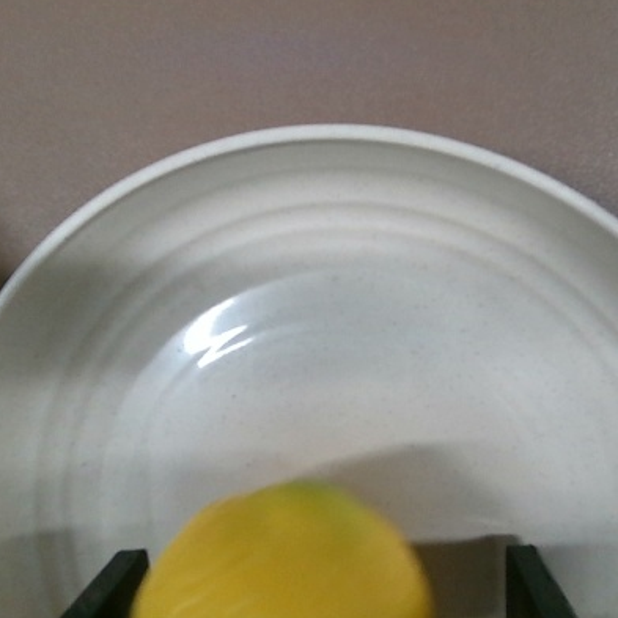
> Exercise: find the lateral displacement from the fingertips to the lemon seen at [280, 601]. In centimeters, please.
0.6cm to the left.
